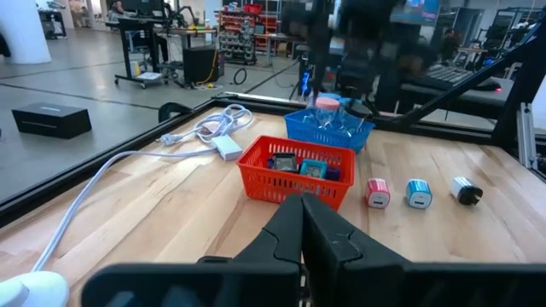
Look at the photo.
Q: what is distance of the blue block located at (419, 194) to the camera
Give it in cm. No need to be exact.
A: Estimated at 39 cm.
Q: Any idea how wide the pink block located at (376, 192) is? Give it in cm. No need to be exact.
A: Somewhere near 3 cm.
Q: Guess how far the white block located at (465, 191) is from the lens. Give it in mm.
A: I'd say 407 mm.
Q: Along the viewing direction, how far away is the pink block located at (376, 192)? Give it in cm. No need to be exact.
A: Its depth is about 38 cm.
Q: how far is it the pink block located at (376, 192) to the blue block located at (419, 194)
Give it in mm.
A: About 64 mm apart.
